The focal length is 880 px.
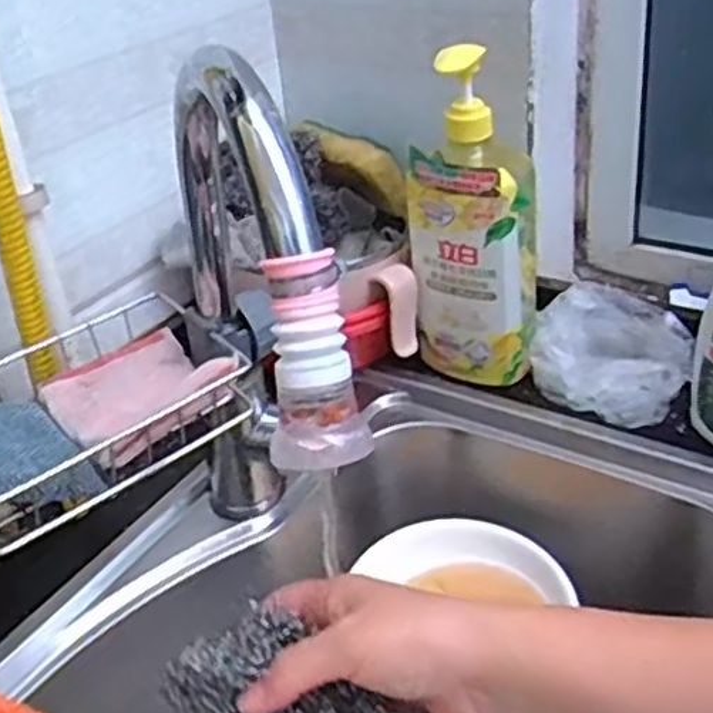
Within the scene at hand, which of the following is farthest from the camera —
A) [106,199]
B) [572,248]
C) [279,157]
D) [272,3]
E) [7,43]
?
[572,248]

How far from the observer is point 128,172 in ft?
2.221

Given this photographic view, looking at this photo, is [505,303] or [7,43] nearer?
[7,43]

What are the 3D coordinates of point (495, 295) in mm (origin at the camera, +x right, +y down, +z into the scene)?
(106, -47, 662)

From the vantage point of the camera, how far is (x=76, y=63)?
24.25 inches

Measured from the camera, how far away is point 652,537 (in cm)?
64.6

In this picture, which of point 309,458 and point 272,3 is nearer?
point 309,458

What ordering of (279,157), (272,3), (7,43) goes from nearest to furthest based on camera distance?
(279,157) < (7,43) < (272,3)

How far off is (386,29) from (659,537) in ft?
1.515

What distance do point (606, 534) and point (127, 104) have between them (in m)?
0.487

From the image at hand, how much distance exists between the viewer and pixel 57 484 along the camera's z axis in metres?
0.469

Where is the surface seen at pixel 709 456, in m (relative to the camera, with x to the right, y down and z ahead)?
(0.250, 0.070, 0.619)

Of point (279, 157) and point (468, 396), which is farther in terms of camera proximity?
point (468, 396)

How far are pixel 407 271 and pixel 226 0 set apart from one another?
0.281 metres

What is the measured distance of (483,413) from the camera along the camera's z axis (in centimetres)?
68.9

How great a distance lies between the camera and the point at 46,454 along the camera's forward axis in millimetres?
485

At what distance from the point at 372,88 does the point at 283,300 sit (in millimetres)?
491

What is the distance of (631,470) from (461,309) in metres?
0.173

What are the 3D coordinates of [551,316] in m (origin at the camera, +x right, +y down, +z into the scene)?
(0.160, -0.033, 0.712)

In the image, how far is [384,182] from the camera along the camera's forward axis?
28.52 inches

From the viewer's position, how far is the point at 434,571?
69.6 centimetres

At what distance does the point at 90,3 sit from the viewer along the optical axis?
0.611m

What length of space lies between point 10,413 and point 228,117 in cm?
25.5
